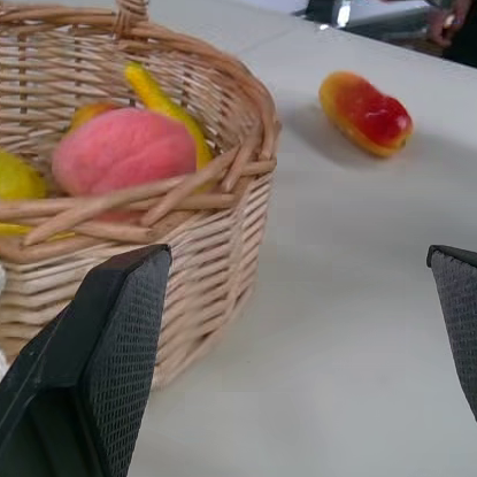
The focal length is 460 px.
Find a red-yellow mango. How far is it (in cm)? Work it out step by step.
Location: (364, 112)
Edges: (347, 137), (378, 90)
Size in pixels = √((378 - 347)² + (137 - 90)²) = 56 px
Actual size ≈ 4.7 cm
Distance = focal length × actual size / size in pixels = 460 × 4.7 / 56 = 38.6 cm
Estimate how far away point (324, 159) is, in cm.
37.0
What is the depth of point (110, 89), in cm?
27.2
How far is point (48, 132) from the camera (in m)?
0.275
